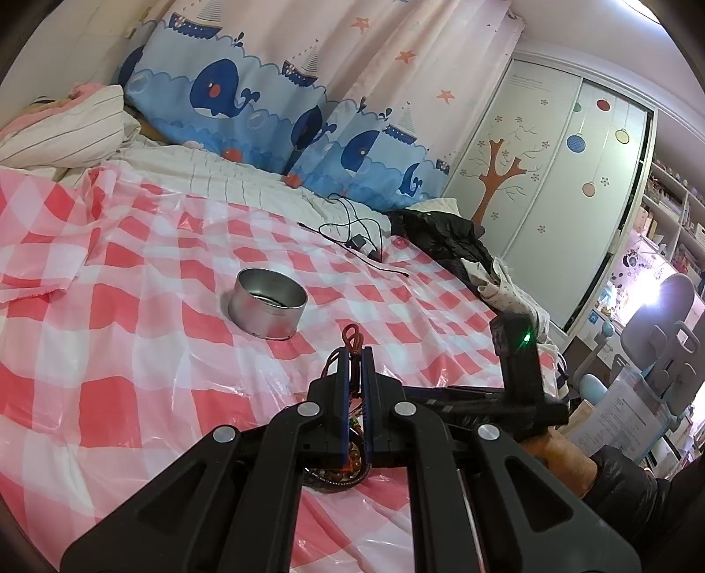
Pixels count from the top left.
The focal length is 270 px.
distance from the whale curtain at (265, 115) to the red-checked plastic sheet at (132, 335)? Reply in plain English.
The vector from the whale curtain at (265, 115) to the red-checked plastic sheet at (132, 335) has a length of 41.1 inches.
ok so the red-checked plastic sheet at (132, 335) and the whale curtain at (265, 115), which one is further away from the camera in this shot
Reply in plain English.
Looking at the red-checked plastic sheet at (132, 335) and the whale curtain at (265, 115), the one further back is the whale curtain.
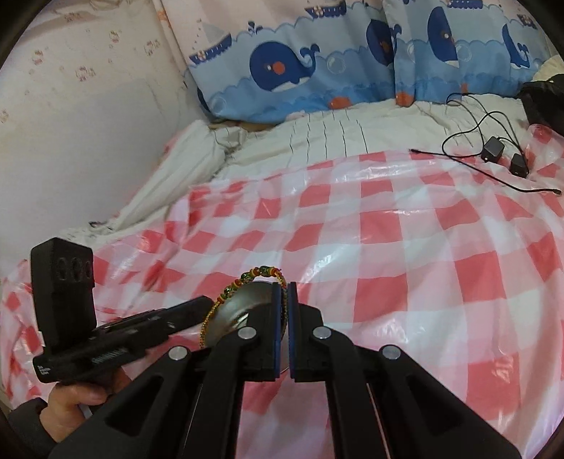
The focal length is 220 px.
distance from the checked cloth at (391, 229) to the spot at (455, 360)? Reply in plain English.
The vector from the checked cloth at (391, 229) to the spot at (455, 360) has a length of 7.4 inches.
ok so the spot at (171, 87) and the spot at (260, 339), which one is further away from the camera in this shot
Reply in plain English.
Looking at the spot at (171, 87) and the spot at (260, 339), the one further back is the spot at (171, 87).
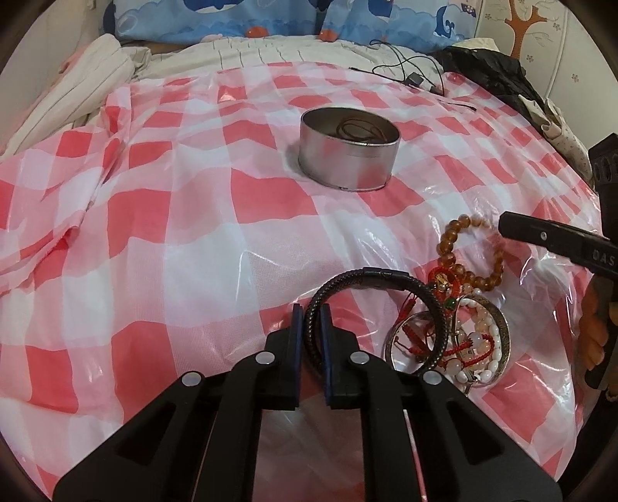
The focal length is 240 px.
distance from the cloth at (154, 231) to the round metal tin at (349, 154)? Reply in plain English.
The vector from the cloth at (154, 231) to the round metal tin at (349, 154) has a length of 6.2 inches.
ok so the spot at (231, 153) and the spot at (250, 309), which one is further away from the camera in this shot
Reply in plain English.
Looking at the spot at (231, 153) and the spot at (250, 309), the one further back is the spot at (231, 153).
